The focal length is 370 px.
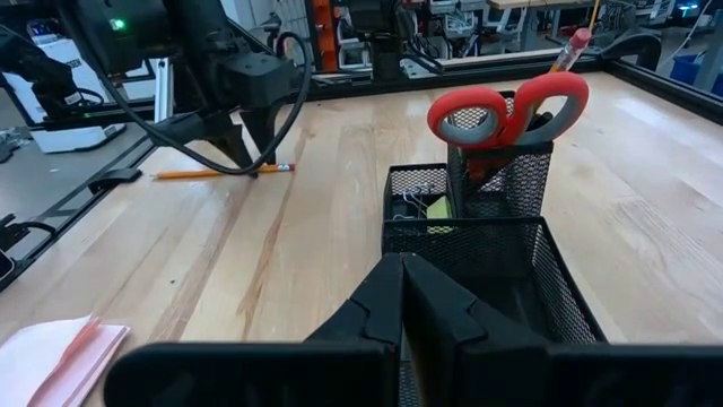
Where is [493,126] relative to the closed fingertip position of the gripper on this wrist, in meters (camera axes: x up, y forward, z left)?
(0.060, 0.082, -0.058)

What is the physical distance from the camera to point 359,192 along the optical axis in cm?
38.0

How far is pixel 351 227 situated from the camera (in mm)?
332

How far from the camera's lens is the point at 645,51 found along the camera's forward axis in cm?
60.4

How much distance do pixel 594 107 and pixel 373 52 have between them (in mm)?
345

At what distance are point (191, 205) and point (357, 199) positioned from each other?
18.4cm

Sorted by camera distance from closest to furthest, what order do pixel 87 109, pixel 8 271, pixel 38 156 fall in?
pixel 8 271
pixel 87 109
pixel 38 156

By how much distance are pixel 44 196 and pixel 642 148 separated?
9.938 feet

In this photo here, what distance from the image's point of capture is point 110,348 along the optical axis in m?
0.238

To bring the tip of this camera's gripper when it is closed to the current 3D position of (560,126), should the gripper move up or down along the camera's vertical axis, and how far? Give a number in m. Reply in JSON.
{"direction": "up", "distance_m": 0.059}

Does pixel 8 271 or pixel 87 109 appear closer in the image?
pixel 8 271

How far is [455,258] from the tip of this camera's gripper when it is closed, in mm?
156

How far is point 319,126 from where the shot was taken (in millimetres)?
549

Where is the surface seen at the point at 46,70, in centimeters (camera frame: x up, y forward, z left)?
(23.2, 62.4, 54.9)

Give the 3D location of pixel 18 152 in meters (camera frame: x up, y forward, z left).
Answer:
(0.439, 3.019, 2.889)

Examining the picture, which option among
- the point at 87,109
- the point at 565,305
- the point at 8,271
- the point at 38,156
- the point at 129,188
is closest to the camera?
the point at 565,305

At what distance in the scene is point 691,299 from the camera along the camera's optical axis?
23.0 cm

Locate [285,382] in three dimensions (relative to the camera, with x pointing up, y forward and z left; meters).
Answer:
(-0.017, 0.034, 0.007)

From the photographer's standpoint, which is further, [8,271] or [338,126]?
[338,126]

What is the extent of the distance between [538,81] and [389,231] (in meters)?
0.131

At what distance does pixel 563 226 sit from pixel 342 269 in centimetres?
18.6

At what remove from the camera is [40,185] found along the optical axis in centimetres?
244.3

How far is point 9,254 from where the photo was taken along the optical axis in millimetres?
332

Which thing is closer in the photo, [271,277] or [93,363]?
[93,363]

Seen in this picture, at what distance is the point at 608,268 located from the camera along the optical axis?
10.19 inches

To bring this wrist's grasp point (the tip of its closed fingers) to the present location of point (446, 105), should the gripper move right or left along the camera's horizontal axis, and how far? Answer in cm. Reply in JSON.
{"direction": "right", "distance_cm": 3.0}

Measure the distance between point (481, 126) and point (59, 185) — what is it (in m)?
3.056
